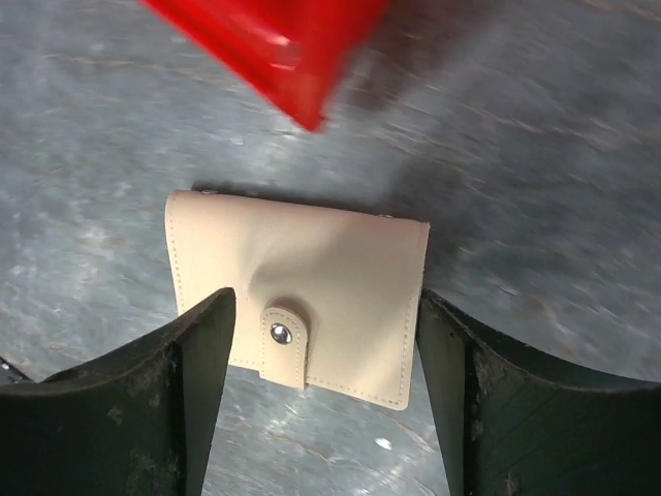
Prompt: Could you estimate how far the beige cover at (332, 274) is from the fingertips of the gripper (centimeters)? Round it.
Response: roughly 1 centimeter

